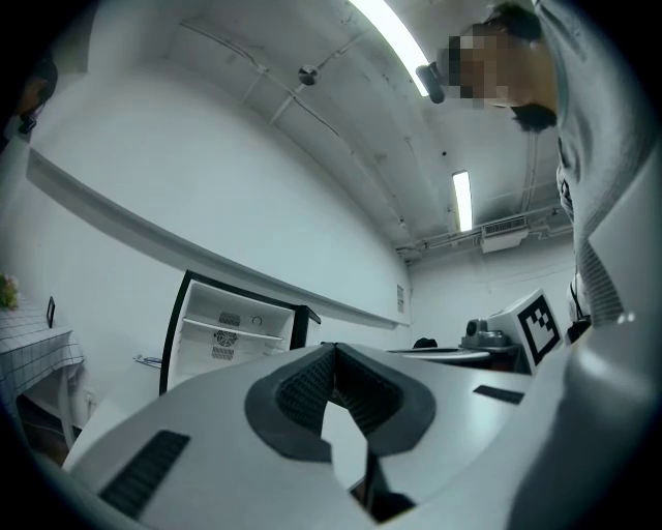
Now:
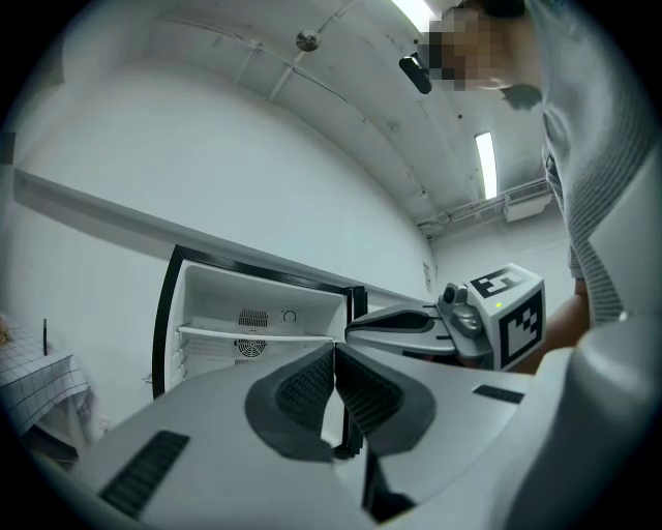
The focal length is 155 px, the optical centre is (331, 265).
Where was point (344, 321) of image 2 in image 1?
[291, 328]
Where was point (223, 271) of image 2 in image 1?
[218, 289]
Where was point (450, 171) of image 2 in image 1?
[430, 203]
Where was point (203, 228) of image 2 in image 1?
[198, 241]
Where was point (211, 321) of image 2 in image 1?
[200, 317]
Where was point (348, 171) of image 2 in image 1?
[332, 197]
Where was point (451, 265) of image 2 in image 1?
[426, 288]
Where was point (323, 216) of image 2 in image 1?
[301, 239]
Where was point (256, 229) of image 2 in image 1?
[241, 246]
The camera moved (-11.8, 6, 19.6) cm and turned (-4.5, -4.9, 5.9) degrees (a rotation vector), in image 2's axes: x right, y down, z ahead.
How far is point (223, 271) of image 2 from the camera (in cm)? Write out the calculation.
In image 1: (218, 289)
Lens distortion: too large to triangulate
Estimated depth ≈ 24.1 cm
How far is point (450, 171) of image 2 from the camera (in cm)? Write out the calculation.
In image 1: (430, 203)
Lens distortion: too large to triangulate
Estimated depth ≈ 193.1 cm
